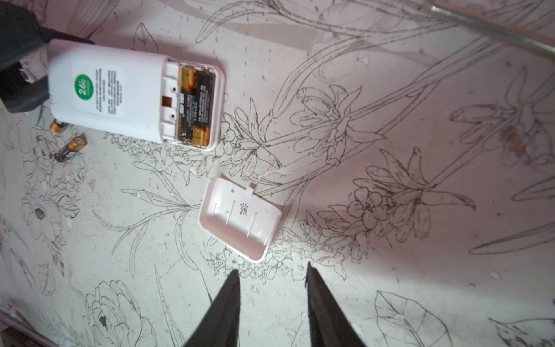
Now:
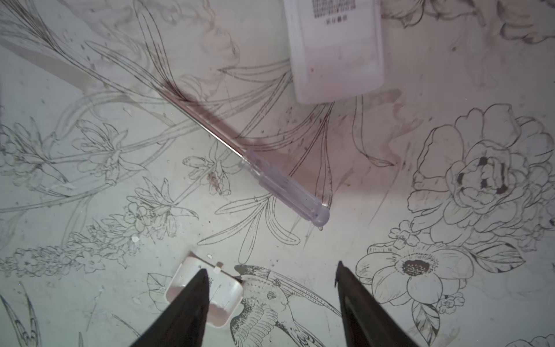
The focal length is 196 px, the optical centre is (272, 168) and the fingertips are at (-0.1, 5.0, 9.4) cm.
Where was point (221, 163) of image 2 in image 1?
[532, 108]
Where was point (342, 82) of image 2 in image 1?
out of view
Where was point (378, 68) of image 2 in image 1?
out of view
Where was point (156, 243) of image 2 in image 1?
[393, 246]
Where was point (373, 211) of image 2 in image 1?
out of view
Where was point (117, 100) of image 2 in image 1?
[350, 49]
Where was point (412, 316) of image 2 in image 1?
out of view
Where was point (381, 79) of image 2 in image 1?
out of view
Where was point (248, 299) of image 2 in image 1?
out of view
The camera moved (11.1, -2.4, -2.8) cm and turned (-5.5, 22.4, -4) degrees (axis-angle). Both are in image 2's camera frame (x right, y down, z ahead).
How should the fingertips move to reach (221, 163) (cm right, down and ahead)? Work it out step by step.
In image 1: (532, 108)
Lens distortion: small
Corrected for the turn = (532, 108) rotated by (5.5, -22.4, 4) degrees = (394, 120)
Shift in x = 394 − 221 = 173 px
Pixels from centre = 394 − 272 = 122 px
Depth = (focal length × move right − pixels from centre × move ahead) ÷ shift = (196 × 11.1 − 122 × (-2.8)) ÷ 173 = (2175.6 − (-341.6)) ÷ 173 = 2517.2 ÷ 173 = 14.6 cm
Right of the camera = (x − centre x) × depth ÷ focal length = (221 − 272) × 14.6 ÷ 196 = -3.8 cm
Down from the camera = (y − centre y) × depth ÷ focal length = (163 − 168) × 14.6 ÷ 196 = -0.4 cm
Offset = (right, down, depth) − fingertips = (-3.8, -0.4, 14.6) − (-0.1, 5.0, 9.4) = (-3.7, -5.4, 5.2) cm
Between the fingers? no
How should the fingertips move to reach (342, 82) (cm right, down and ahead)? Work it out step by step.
In image 1: out of view, so can't triangulate
Depth ≈ 11.9 cm
Right of the camera ≈ 4.3 cm
Down from the camera ≈ -4.9 cm
Offset = (right, down, depth) − fingertips = (4.3, -4.9, 11.9) − (-0.1, 5.0, 9.4) = (4.4, -9.9, 2.5) cm
Between the fingers? no
